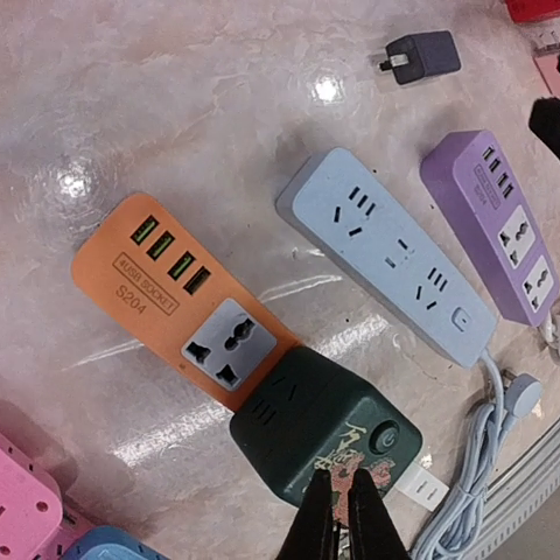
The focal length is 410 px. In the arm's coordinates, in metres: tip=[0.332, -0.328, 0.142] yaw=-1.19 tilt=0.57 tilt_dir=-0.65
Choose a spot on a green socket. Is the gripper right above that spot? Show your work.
Green socket: at (317, 426)
Spot straight below the gripper: (230, 360)
Offset right in the image ≈ 0.017 m
Offset up in the image ≈ -0.012 m
Image right, in the arm's axes = (cos(yaw), sin(yaw)) = (cos(-1.19), sin(-1.19)) = (0.372, -0.928)
Image up, in the arm's axes = (-sin(yaw), cos(yaw)) = (0.928, 0.372)
Move = offset right * image right + offset up * image up = 0.017 * (0.372, -0.928) + (-0.012) * (0.928, 0.372) = (-0.005, -0.020) m
Goal = tip + move = (0.332, -0.328) + (-0.005, -0.020) = (0.327, -0.348) m
Length of the move = sqrt((-0.005)^2 + (-0.020)^2) = 0.021 m
Lined up (within 0.02 m)? 0.021 >= 0.02, so no
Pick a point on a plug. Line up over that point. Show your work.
Plug: at (419, 53)
Spot straight below the gripper: (230, 360)
Offset right in the image ≈ 0.112 m
Offset up in the image ≈ 0.158 m
Image right, in the arm's axes = (cos(yaw), sin(yaw)) = (cos(-1.19), sin(-1.19)) = (0.372, -0.928)
Image up, in the arm's axes = (-sin(yaw), cos(yaw)) = (0.928, 0.372)
Move = offset right * image right + offset up * image up = 0.112 * (0.372, -0.928) + 0.158 * (0.928, 0.372) = (0.188, -0.045) m
Goal = tip + move = (0.332, -0.328) + (0.188, -0.045) = (0.520, -0.373) m
Length of the move = sqrt(0.188^2 + (-0.045)^2) = 0.193 m
Lined up already (within 0.02 m)? 0.193 >= 0.02, so no
